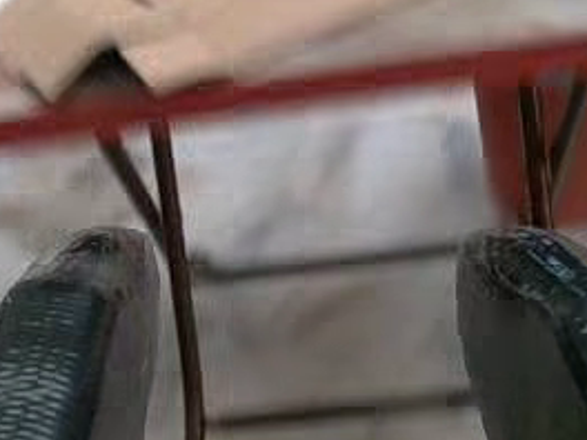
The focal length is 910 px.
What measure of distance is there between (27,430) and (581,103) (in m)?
0.764

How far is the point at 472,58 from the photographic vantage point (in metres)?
0.343

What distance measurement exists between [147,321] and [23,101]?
0.284 metres

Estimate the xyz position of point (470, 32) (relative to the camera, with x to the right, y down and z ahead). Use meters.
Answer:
(0.067, -0.072, 0.347)

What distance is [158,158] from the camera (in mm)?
896

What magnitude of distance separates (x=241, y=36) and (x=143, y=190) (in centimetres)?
51.2

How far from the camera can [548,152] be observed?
88.1cm

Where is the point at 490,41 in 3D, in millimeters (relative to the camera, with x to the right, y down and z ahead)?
(73, -67, 341)

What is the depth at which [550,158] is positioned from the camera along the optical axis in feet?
2.896

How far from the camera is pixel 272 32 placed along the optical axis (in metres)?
0.357

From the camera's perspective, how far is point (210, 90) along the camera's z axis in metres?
0.347

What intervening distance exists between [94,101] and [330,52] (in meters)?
0.094

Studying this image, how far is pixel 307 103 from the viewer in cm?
35.3

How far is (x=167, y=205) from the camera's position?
891 mm

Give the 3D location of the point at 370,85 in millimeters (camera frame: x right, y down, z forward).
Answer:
(29, -52, 348)

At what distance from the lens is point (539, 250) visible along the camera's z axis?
87 millimetres
